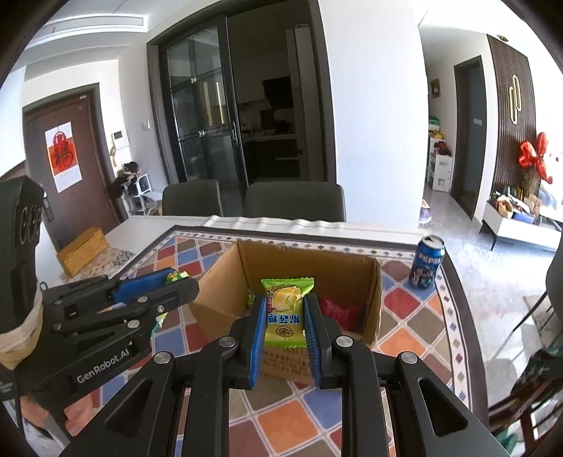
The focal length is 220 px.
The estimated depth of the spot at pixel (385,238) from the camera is 58.8 cm.
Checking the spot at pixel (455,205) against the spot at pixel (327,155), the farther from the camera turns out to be the spot at pixel (455,205).
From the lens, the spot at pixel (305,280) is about 12.7 cm away.
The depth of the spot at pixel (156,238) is 74.3 cm.
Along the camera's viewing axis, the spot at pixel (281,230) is 68.5 cm out.
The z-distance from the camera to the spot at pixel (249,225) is 73.4 cm.
